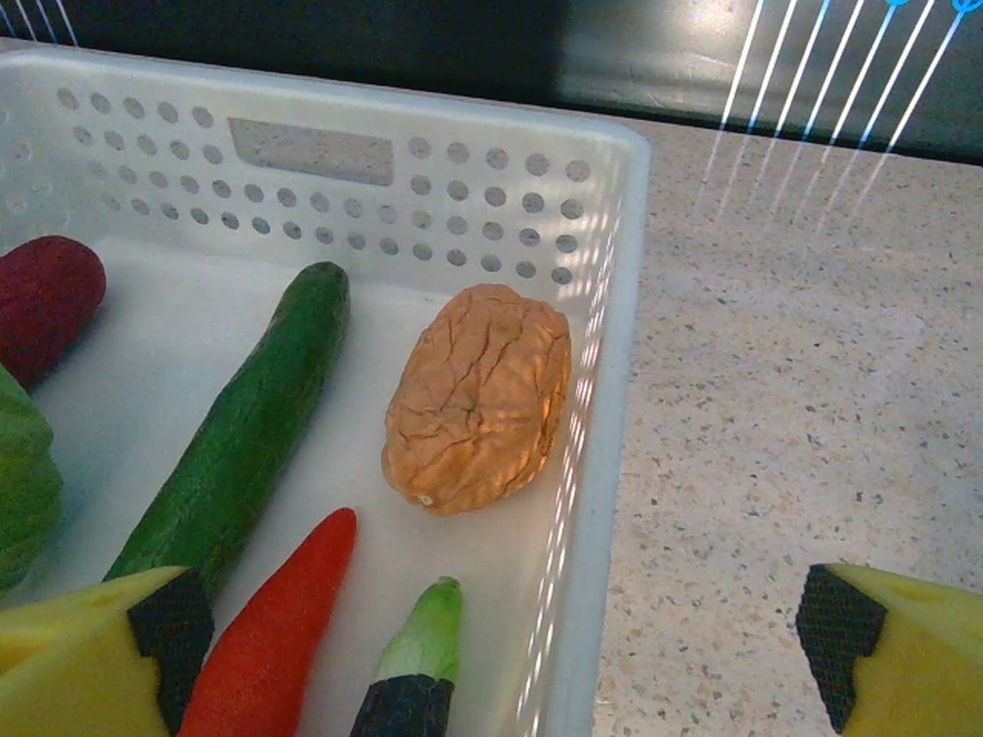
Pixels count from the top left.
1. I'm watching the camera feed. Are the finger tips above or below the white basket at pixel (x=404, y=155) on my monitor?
Below
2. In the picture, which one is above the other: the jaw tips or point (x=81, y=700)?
The jaw tips
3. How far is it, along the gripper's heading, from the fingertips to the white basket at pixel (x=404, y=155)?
6.8 in
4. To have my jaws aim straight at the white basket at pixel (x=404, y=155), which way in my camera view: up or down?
Up
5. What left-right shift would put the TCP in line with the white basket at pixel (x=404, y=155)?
1.4 in left
